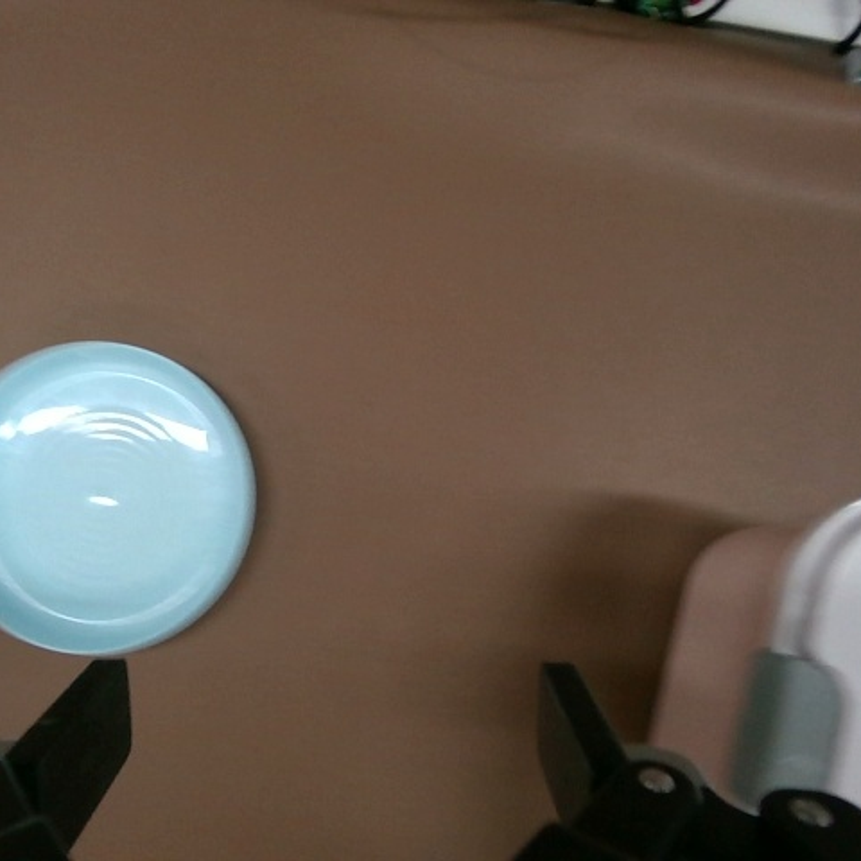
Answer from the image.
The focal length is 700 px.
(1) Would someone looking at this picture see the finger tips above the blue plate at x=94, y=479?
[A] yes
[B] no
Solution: B
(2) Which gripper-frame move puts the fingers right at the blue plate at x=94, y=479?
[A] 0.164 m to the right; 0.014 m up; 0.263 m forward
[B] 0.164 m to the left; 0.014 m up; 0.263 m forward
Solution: B
